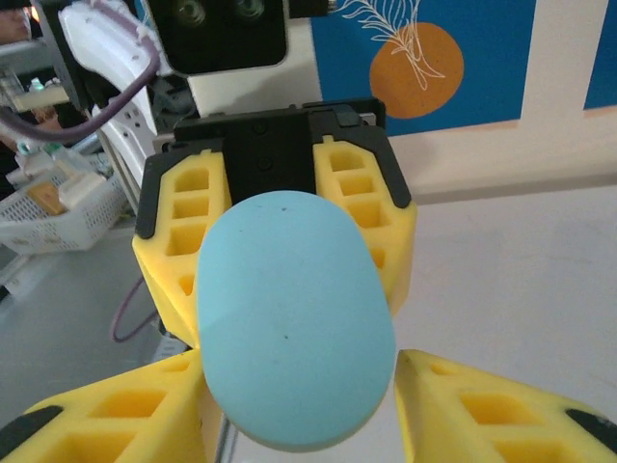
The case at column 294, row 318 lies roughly 1.1 in from the fingertips.
